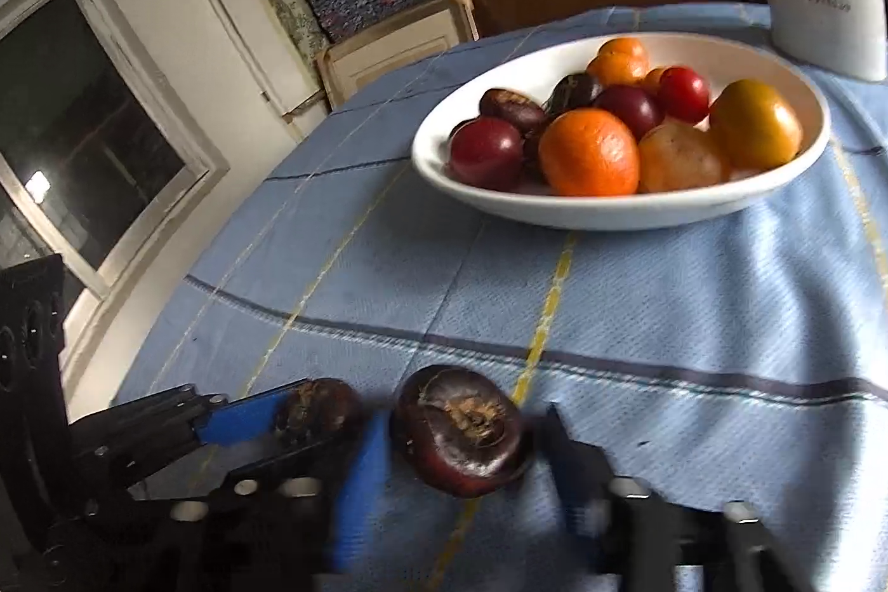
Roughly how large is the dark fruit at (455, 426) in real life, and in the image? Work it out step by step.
Real size ≈ 4.4 cm
Edge pixels: (415, 373), (501, 486)
Apparent size = sqrt((501 - 415)^2 + (486 - 373)^2) = 142 px
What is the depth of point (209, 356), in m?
0.251
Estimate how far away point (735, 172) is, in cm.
12.1
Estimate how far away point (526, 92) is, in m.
0.278
